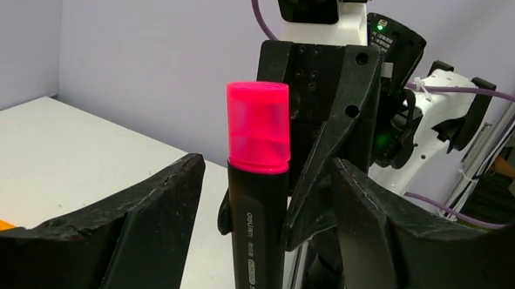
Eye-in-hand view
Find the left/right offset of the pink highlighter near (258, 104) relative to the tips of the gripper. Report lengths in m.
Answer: 0.002 to the left
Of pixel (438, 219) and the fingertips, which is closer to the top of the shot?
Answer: the fingertips
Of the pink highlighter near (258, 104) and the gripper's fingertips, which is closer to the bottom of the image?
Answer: the gripper's fingertips
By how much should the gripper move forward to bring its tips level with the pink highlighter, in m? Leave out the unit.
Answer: 0.008
